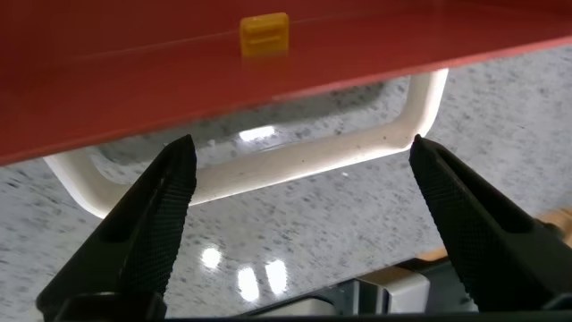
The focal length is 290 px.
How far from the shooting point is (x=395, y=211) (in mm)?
211

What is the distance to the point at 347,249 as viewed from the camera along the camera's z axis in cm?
21.9

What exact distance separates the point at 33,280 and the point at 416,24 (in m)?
0.223

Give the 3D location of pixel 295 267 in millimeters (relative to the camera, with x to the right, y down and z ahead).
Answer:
(11, 79, 212)

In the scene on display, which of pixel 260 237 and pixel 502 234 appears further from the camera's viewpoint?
pixel 260 237

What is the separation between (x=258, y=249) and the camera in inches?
7.47

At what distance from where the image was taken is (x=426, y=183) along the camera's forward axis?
0.105 metres

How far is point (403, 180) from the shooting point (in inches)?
7.68

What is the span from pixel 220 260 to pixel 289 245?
4.7cm

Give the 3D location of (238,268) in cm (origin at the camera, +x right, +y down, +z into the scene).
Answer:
(-2.9, 7.3, 19.4)

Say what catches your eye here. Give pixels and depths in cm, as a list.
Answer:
- handle (295,163): 14.0 cm

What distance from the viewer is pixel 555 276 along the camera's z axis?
2.38 inches

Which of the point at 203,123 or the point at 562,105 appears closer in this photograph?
the point at 203,123

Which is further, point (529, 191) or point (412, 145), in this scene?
point (529, 191)

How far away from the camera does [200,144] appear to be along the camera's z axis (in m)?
0.138

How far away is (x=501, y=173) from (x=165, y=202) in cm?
25.0

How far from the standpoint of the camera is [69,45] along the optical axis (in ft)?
0.340

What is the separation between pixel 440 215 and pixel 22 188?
17.0 centimetres
